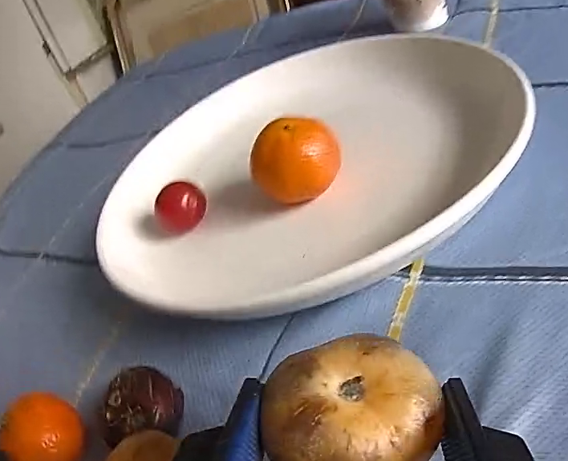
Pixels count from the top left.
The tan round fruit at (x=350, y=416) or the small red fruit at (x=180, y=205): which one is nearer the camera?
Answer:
The tan round fruit
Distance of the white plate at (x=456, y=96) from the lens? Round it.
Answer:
28 cm
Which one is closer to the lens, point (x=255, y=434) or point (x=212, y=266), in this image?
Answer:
Point (x=255, y=434)
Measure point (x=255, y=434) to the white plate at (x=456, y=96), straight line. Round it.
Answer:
25 cm
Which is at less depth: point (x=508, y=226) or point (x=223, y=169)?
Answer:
Point (x=508, y=226)
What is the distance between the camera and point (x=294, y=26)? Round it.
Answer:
56 cm
